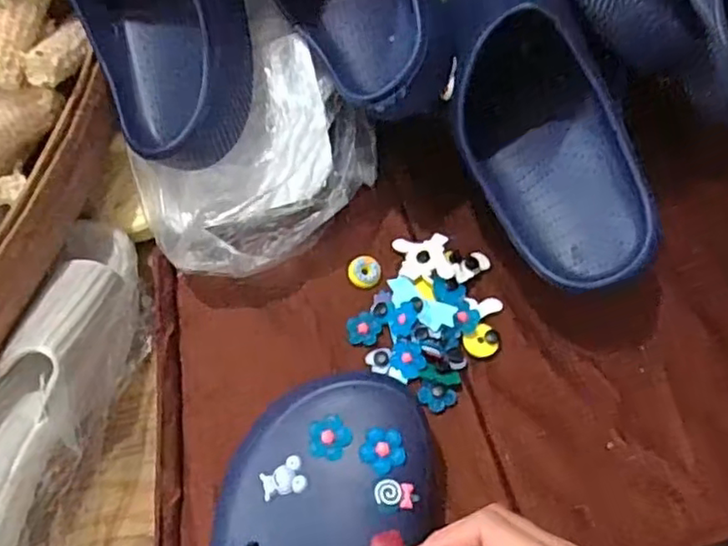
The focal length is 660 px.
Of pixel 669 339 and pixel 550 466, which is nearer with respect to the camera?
pixel 550 466

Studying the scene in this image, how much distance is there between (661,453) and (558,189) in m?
0.18

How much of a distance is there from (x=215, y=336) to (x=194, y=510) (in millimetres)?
121

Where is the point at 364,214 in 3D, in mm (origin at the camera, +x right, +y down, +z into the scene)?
(0, -46, 529)

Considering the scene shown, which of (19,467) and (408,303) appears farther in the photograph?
(408,303)

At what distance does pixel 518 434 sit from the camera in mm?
441

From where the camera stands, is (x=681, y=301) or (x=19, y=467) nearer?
(x=19, y=467)

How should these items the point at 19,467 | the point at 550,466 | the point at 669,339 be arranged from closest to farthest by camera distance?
the point at 19,467
the point at 550,466
the point at 669,339

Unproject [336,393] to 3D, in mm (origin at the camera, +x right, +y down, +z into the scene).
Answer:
(-16, 70, 383)

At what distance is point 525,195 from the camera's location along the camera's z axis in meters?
0.46

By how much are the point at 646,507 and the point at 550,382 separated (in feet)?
0.31

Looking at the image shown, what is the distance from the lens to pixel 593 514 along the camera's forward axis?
41.4 centimetres

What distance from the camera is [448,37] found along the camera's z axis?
45.2 cm

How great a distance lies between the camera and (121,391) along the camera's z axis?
467mm

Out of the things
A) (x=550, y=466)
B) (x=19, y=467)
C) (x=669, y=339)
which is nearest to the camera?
(x=19, y=467)

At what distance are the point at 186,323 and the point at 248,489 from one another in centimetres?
15.9

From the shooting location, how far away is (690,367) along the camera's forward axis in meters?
0.46

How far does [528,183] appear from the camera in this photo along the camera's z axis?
0.46 metres

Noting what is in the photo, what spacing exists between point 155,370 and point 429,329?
195mm

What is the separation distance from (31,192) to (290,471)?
0.23 meters

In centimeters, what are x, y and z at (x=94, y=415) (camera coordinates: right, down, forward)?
(-17.2, 9.1, 42.4)

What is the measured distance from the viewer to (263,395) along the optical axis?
46.8 cm

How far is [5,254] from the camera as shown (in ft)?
1.28
